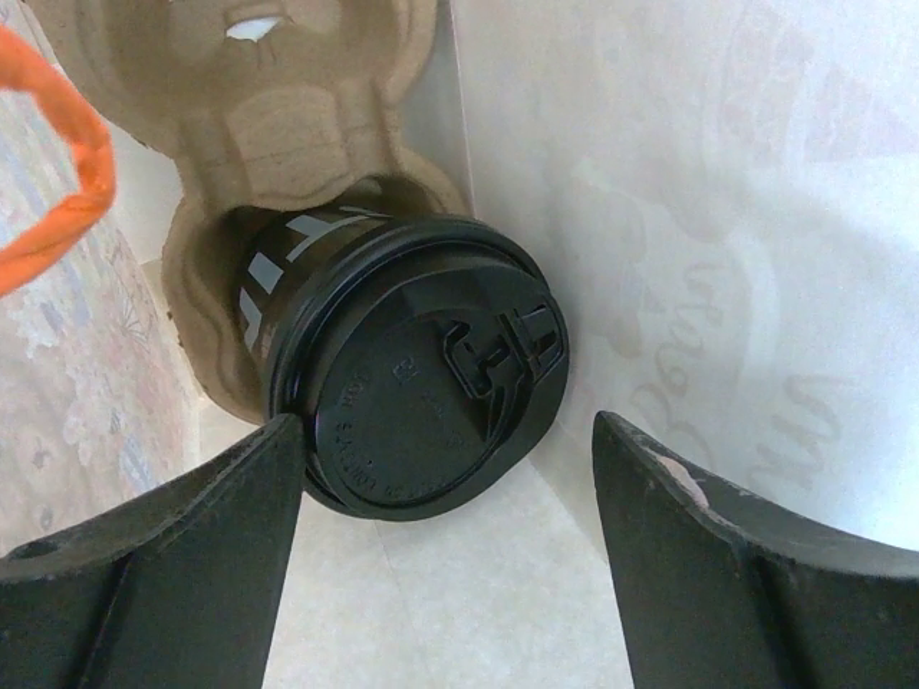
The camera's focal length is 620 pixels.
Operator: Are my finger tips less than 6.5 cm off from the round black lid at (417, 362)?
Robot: Yes.
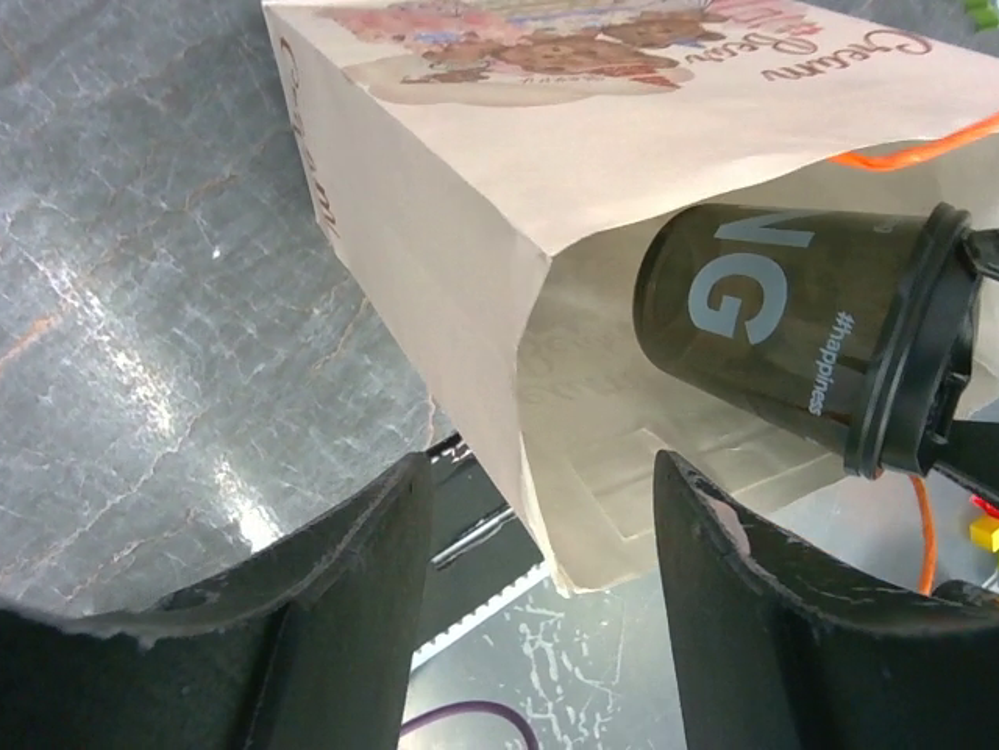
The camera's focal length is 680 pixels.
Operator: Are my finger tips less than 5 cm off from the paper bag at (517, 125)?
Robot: No.
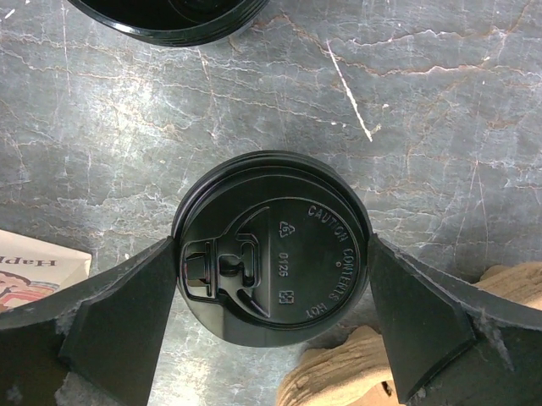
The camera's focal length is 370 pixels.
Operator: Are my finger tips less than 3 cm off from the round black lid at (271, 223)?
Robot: Yes.
